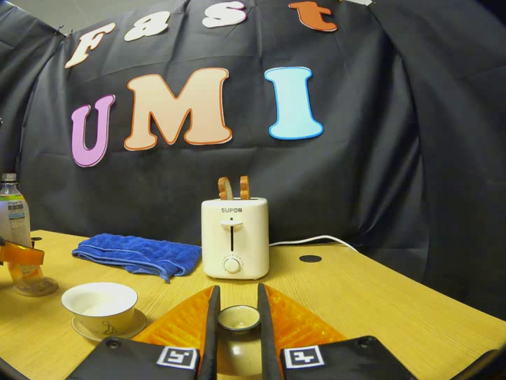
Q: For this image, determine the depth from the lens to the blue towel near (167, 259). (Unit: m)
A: 0.472 meters
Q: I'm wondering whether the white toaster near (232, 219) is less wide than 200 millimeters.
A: Yep
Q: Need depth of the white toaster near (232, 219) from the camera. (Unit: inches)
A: 16.0 inches
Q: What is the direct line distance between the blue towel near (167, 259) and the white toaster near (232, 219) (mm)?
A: 206 millimeters
